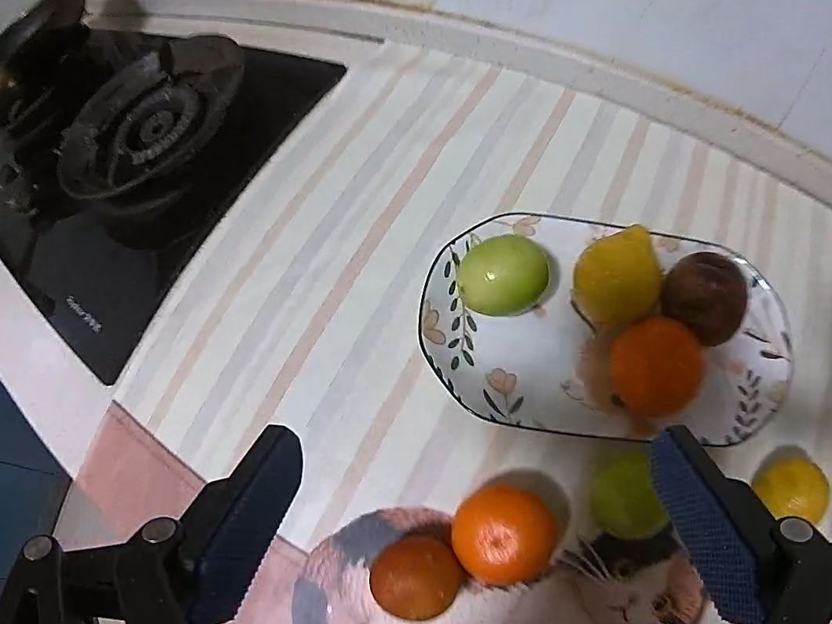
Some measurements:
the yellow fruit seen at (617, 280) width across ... 6.1 cm
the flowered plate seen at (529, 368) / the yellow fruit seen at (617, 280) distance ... 8.5 cm
